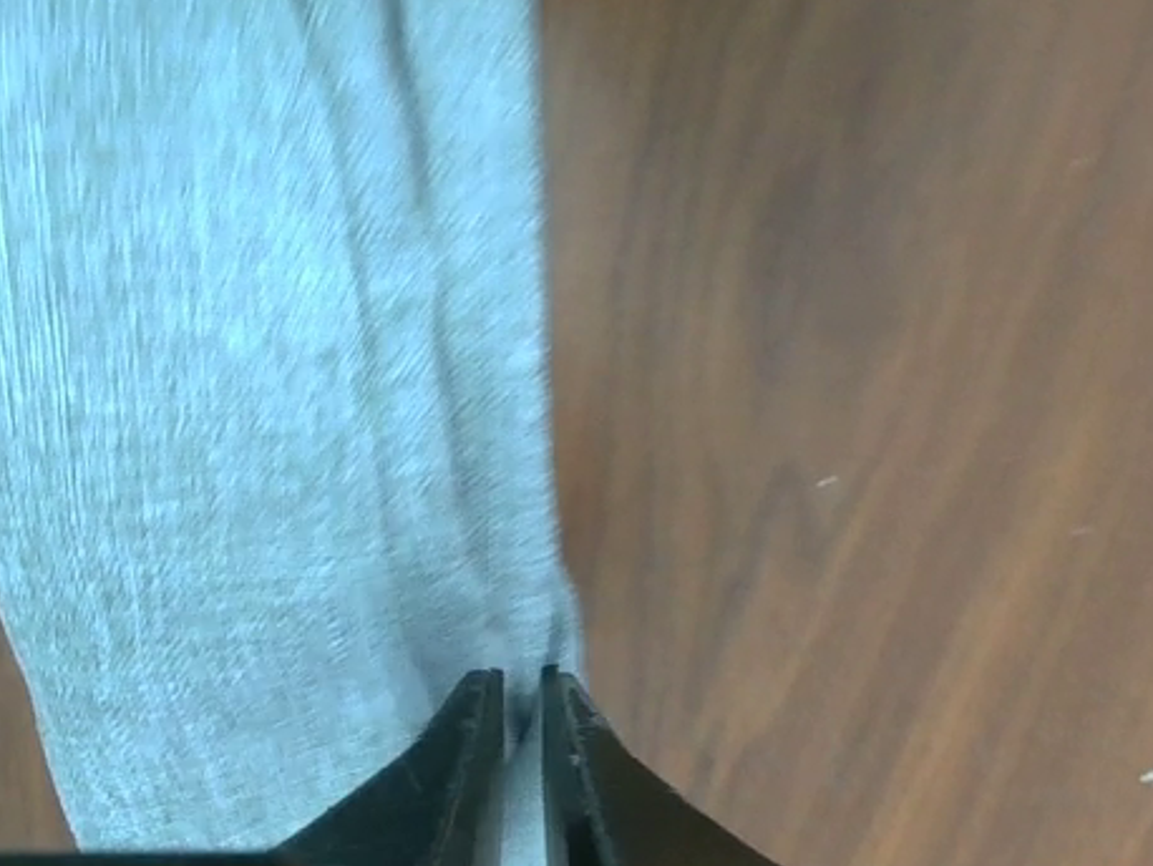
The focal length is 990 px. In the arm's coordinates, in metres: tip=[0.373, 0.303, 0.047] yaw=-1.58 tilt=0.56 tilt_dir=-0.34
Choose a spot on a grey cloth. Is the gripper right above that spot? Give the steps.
Grey cloth: pixel (215, 197)
Spot straight below the gripper: (488, 617)
Error right in the image ≈ -0.040 m
Error up in the image ≈ 0.071 m
Image right, in the arm's axes = (cos(yaw), sin(yaw)) = (cos(-1.58), sin(-1.58)) = (-0.009, -1.000)
Image up, in the arm's axes = (-sin(yaw), cos(yaw)) = (1.000, -0.009)
Move = error right × image right + error up × image up = -0.040 × (-0.009, -1.000) + 0.071 × (1.000, -0.009) = (0.071, 0.039) m
New position = tip + move = (0.373, 0.303) + (0.071, 0.039) = (0.444, 0.342) m
Length of the move = √(0.071² + 0.039²) = 0.081 m
Lined up (within 0.02 m)? 0.081 ≥ 0.02, so no
